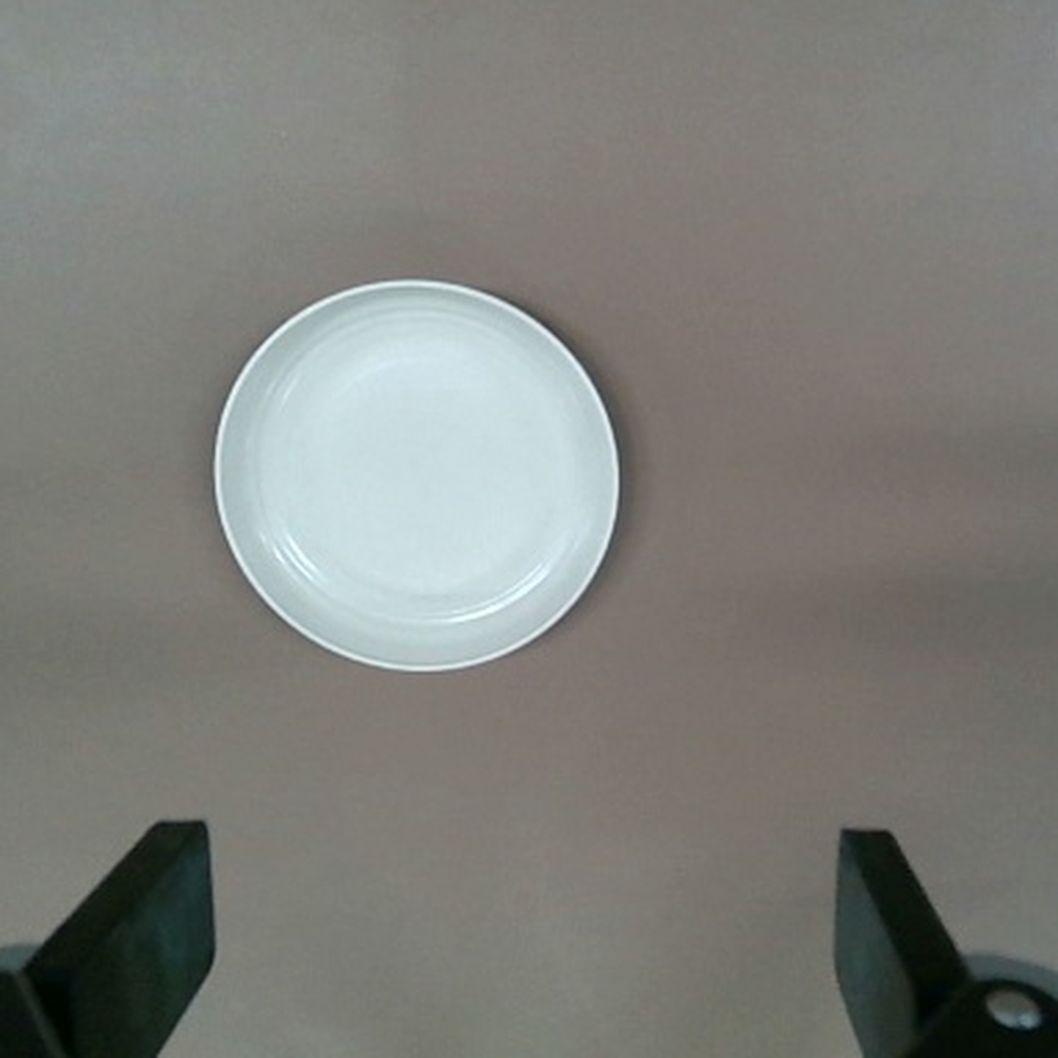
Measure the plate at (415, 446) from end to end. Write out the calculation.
Real size ≈ 19.7 cm
Opposite edges: (216, 476), (617, 476)
Size in pixels = 617 - 216 = 401 px
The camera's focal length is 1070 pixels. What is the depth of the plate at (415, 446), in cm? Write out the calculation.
Distance from the camera = focal length · real size / size in pixels = 1070 · 19.7 / 401 = 52.6 cm
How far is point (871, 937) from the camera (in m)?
0.13
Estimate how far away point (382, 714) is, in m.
0.58
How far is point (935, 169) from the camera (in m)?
0.52
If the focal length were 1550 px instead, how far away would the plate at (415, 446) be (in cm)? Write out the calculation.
Distance from the camera = focal length · real size / size in pixels = 1550 · 19.7 / 401 = 76.1 cm
